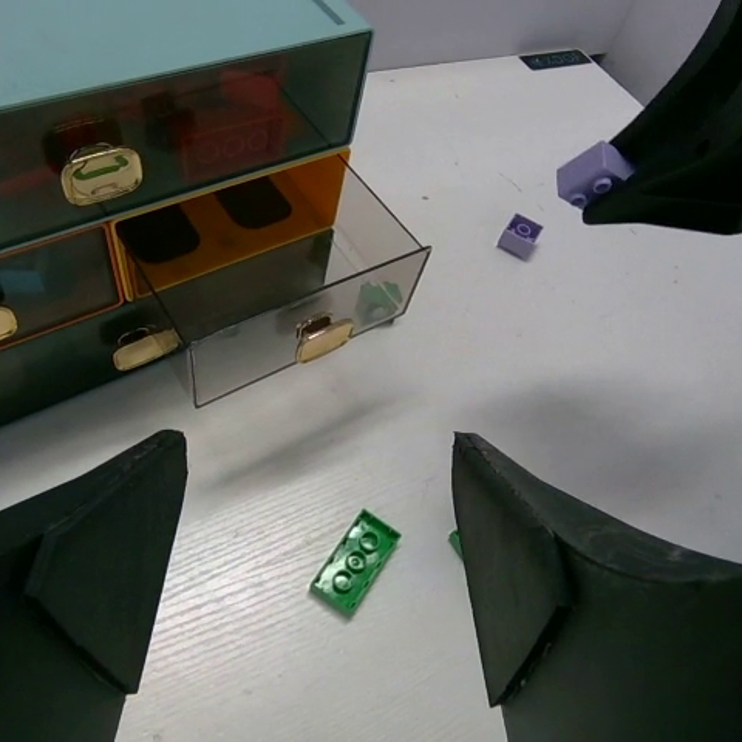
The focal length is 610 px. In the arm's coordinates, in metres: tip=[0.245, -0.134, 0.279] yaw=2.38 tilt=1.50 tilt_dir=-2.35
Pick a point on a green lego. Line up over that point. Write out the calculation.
Green lego: at (360, 555)
Going straight down, the gripper lands at: (254, 657)
Gap right in the image ≈ 0.064 m
Gap up in the image ≈ 0.064 m
Image right, in the arm's axes = (cos(yaw), sin(yaw)) = (cos(2.38), sin(2.38)) = (-0.724, 0.690)
Image up, in the arm's axes = (-sin(yaw), cos(yaw)) = (-0.690, -0.724)
Move = gap right · image right + gap up · image up = 0.064 · (-0.724, 0.690) + 0.064 · (-0.690, -0.724) = (-0.090, -0.002) m
New position = tip + move = (0.245, -0.134) + (-0.090, -0.002) = (0.155, -0.136) m
Length of the move = √((-0.090)² + (-0.002)²) = 0.090 m
Lined up to begin with (within 0.02 m)? 0.090 ≥ 0.02, so no
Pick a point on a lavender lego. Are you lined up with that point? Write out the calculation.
Lavender lego: at (588, 176)
Going straight down, the gripper lands at: (254, 657)
Gap right in the image ≈ 0.146 m
Gap up in the image ≈ 0.200 m
Image right, in the arm's axes = (cos(yaw), sin(yaw)) = (cos(2.38), sin(2.38)) = (-0.724, 0.690)
Image up, in the arm's axes = (-sin(yaw), cos(yaw)) = (-0.690, -0.724)
Move = gap right · image right + gap up · image up = 0.146 · (-0.724, 0.690) + 0.200 · (-0.690, -0.724) = (-0.244, -0.044) m
New position = tip + move = (0.245, -0.134) + (-0.244, -0.044) = (0.001, -0.178) m
Length of the move = √((-0.244)² + (-0.044)²) = 0.248 m
Lined up (within 0.02 m)? 0.248 ≥ 0.02, so no
